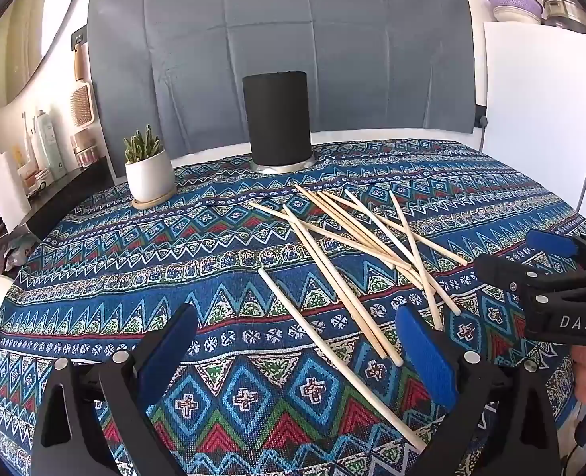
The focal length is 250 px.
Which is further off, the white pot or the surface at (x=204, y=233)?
the white pot
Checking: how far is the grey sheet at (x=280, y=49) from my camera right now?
45.6 centimeters
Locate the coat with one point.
not in the image
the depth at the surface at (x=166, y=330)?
8.1 centimeters
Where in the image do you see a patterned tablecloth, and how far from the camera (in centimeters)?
(x=136, y=280), 19.6 centimeters
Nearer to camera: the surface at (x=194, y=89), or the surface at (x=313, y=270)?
the surface at (x=313, y=270)
